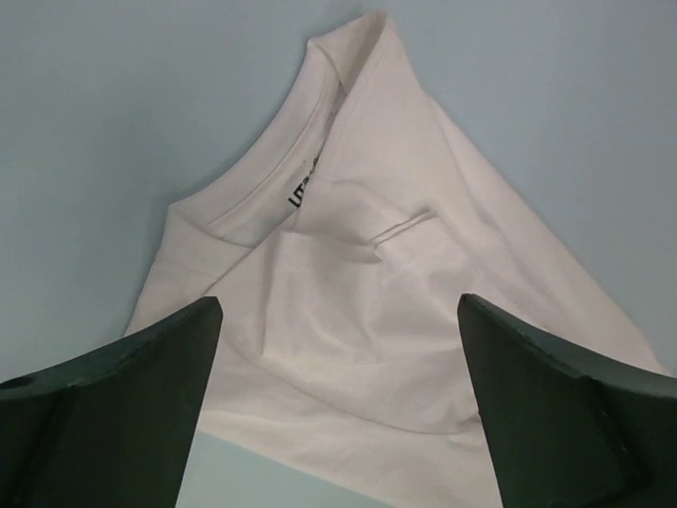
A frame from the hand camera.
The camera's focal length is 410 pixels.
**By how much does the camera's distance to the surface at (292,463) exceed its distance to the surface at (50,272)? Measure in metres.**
approx. 0.054 m

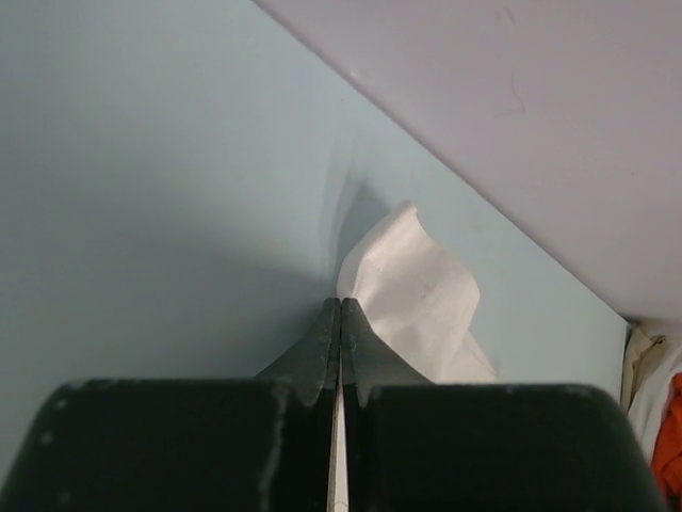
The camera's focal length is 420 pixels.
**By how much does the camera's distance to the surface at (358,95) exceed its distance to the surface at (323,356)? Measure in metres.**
approx. 0.069 m

